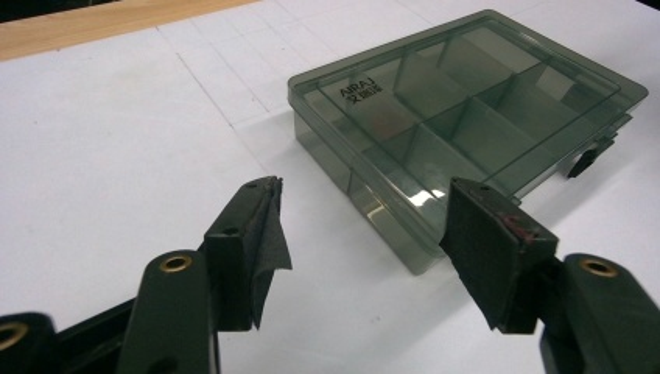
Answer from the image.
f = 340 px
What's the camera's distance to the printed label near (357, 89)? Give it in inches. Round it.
The printed label near (357, 89) has a depth from the camera of 8 in.
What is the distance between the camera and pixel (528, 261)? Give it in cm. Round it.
Along the camera's viewing axis, pixel (528, 261) is 7 cm out.
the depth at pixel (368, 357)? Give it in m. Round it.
Looking through the camera, pixel (368, 357) is about 0.16 m away.
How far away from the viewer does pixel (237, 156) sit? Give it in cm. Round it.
In this image, the depth of pixel (237, 156) is roughly 23 cm.
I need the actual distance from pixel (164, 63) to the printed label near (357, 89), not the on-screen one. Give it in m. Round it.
Straight-line distance, pixel (164, 63) to the printed label near (357, 89): 0.18 m.
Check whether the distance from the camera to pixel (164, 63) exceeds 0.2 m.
yes
